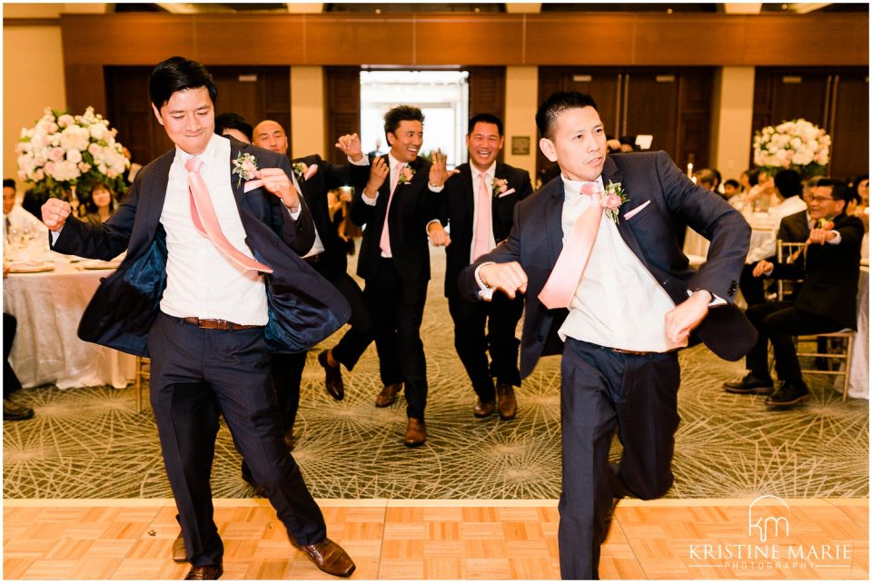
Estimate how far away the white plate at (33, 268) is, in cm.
493.0
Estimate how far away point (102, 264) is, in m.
4.984
